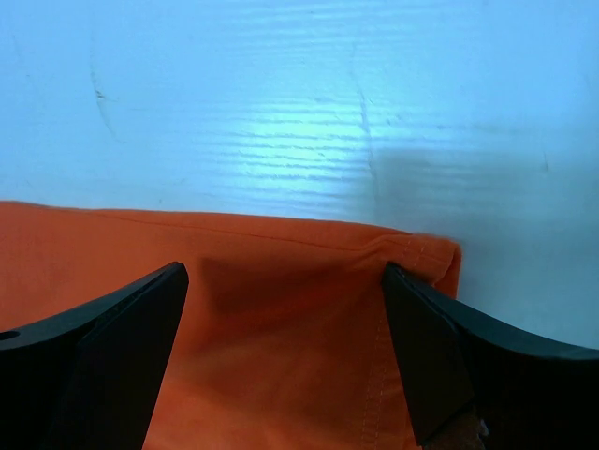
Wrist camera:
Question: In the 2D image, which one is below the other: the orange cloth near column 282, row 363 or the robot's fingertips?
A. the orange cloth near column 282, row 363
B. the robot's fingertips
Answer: A.

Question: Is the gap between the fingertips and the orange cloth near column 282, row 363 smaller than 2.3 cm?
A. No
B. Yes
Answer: A.

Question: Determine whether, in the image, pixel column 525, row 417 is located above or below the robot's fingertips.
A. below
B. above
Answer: A.

